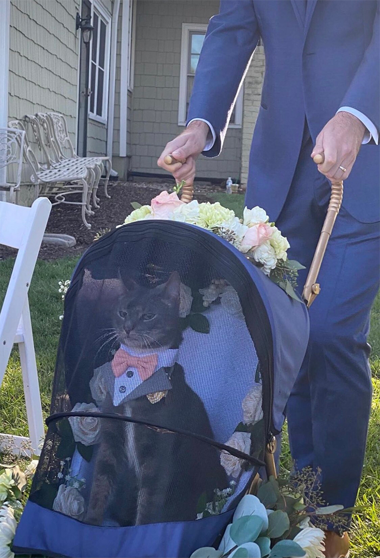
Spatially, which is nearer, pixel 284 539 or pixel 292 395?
pixel 284 539

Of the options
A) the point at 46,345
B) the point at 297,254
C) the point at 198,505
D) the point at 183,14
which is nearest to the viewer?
the point at 198,505

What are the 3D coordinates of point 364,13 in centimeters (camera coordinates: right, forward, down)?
(49, 183, -75)

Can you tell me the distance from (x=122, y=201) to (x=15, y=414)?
669 cm

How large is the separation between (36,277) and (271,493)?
12.5 ft

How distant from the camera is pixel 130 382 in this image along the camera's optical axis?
1.32 metres

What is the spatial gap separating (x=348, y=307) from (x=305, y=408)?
17.8 inches

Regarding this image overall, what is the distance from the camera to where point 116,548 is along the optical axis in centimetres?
128

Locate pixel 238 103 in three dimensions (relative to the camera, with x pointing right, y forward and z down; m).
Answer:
(1.11, 14.78, -4.00)

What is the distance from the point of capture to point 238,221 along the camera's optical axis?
1.53 meters

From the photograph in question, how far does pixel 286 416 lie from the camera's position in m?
2.32

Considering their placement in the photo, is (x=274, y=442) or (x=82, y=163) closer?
(x=274, y=442)

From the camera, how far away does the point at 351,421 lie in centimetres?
192

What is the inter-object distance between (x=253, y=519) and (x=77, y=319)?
563 mm

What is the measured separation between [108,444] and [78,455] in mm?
90

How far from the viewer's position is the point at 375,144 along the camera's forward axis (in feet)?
5.96

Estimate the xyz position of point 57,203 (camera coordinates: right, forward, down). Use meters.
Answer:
(-1.42, 6.98, -0.82)

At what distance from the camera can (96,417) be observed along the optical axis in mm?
1330

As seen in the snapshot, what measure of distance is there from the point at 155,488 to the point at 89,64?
10832mm

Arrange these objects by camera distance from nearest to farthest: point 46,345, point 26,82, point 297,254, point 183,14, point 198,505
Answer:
point 198,505, point 297,254, point 46,345, point 26,82, point 183,14

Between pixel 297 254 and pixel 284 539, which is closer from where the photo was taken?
pixel 284 539

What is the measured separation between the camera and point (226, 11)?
2.04m

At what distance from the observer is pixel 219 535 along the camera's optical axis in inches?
52.7
